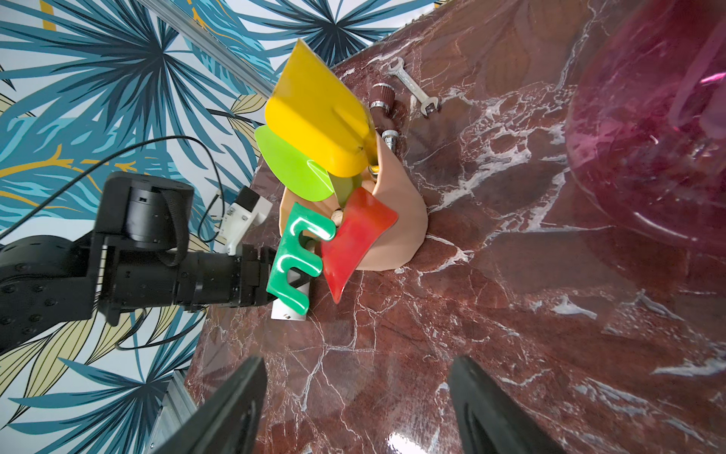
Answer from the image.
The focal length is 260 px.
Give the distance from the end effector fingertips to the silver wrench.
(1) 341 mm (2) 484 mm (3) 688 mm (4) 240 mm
1
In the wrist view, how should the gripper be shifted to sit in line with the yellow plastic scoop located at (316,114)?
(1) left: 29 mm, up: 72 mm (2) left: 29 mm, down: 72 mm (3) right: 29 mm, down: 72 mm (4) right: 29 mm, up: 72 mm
1
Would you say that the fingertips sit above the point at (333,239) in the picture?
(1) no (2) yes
1
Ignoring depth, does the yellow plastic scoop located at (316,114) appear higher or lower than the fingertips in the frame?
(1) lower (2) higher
2
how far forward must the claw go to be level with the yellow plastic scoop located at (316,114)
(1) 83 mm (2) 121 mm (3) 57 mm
2
